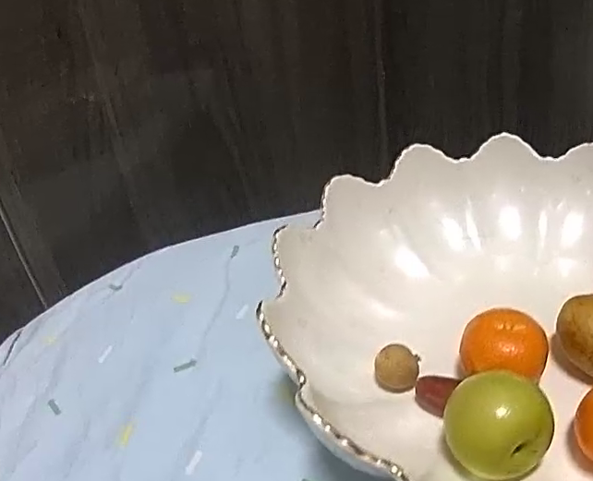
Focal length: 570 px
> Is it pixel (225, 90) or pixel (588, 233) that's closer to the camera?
The nearer one is pixel (588, 233).
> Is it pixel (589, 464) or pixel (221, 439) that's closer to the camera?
The nearer one is pixel (589, 464).
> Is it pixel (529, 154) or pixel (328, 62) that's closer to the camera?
The nearer one is pixel (529, 154).
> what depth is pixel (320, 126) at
It's roughly 0.623 m from the lens.
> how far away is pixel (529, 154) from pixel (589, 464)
Straight line: 0.218 m.
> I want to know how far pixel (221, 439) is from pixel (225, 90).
Just about 0.343 m.
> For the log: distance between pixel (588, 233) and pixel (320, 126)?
My estimate is 0.349 m.
